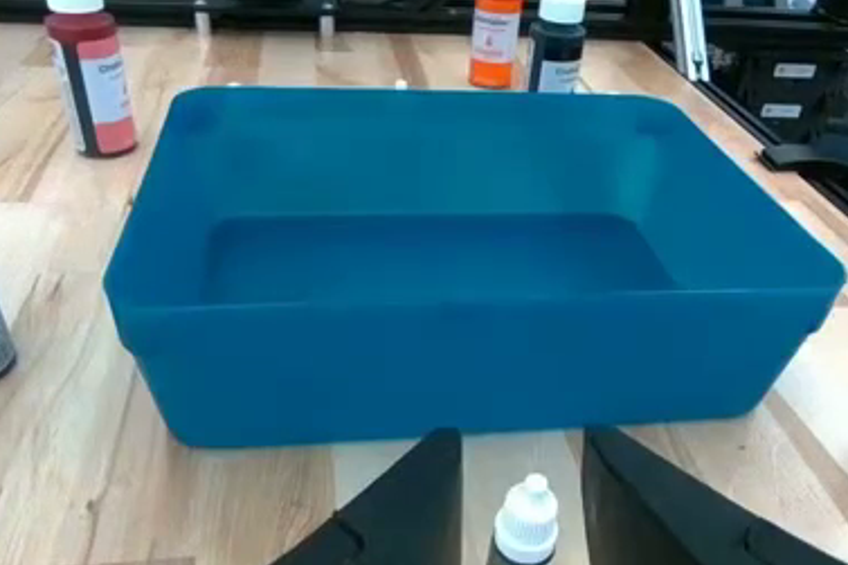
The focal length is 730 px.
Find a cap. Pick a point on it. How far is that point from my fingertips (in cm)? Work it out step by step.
Where the fingertips would meet: pixel (529, 463), depth ≈ 11.0 cm
Cap: pixel (525, 532), depth ≈ 20.2 cm
Forward = object depth - fingertip depth = 20.2 - 11.0 = 9.2 cm
Right of the fingertips ≈ 0.7 cm
Down from the fingertips ≈ 3.5 cm
Distance = sqrt(forward^2 + right^2 + down^2) = sqrt(9.2^2 + 0.7^2 + 3.5^2) = 9.9 cm
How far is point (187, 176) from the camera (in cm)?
33.9
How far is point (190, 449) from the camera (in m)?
0.261
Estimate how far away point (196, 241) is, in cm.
34.4
